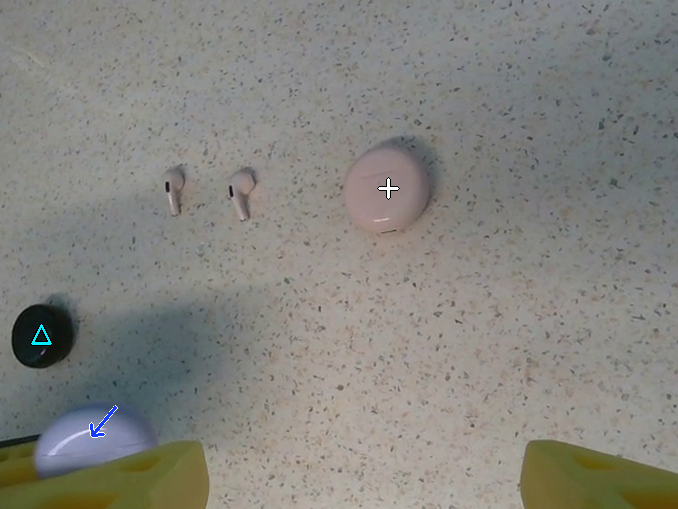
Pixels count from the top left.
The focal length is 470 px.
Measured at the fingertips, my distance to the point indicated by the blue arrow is 16 cm.
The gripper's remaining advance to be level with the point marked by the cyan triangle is 23 cm.
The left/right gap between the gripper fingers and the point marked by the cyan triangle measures 24 cm left.
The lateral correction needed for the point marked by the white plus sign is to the right.
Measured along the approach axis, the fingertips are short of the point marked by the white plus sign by 19 cm.
